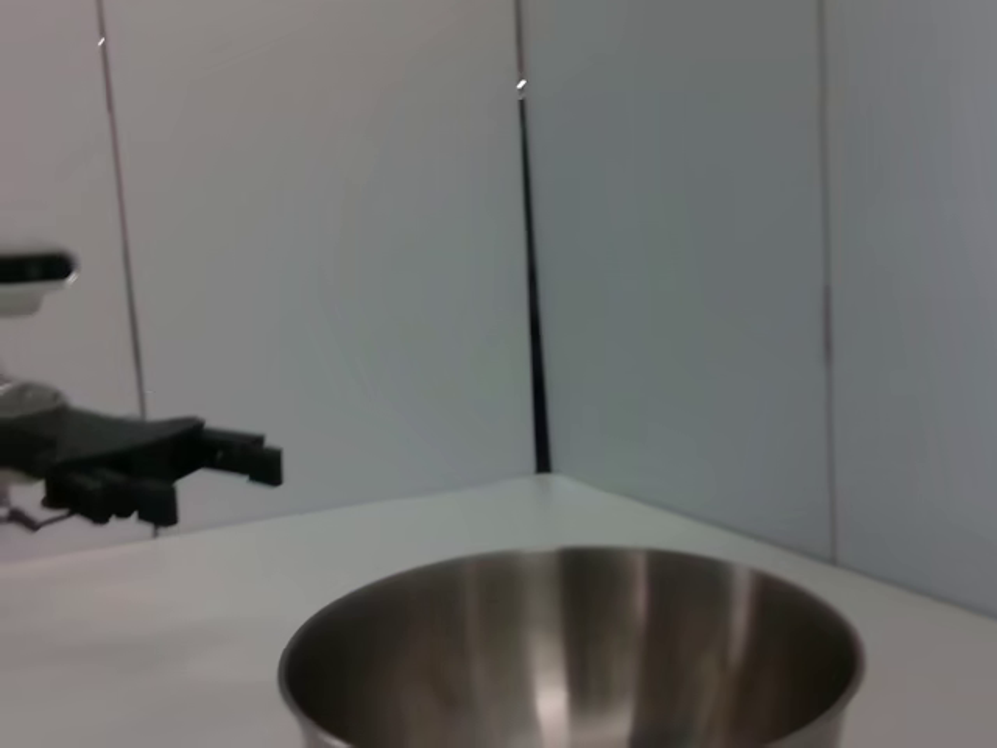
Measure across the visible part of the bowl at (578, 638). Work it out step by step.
Actual size ~ 22.0 cm
Opposite edges: (287, 647), (863, 647)
Size in pixels = 863 - 287 = 576 px
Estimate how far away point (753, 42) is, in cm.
71.3
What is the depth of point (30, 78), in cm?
78.9
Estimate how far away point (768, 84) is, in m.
0.71
